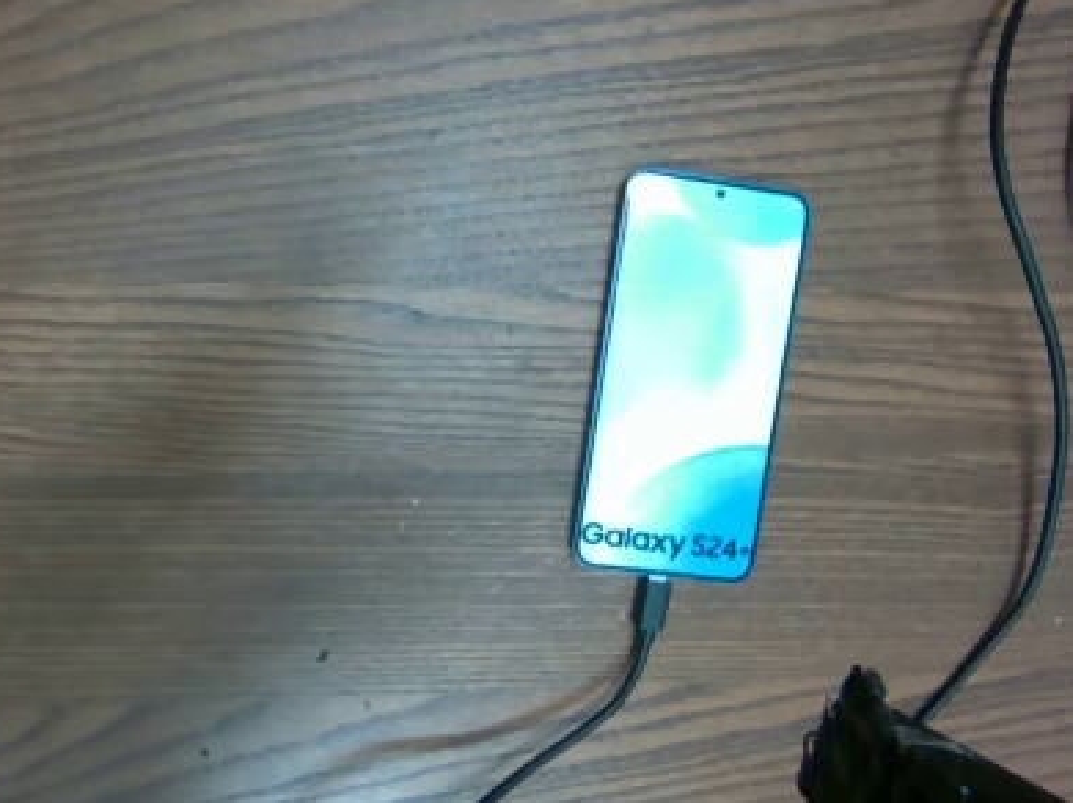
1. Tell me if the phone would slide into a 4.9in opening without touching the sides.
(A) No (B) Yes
B
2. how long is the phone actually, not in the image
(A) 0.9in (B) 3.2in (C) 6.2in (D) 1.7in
C
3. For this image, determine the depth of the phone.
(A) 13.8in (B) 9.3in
A
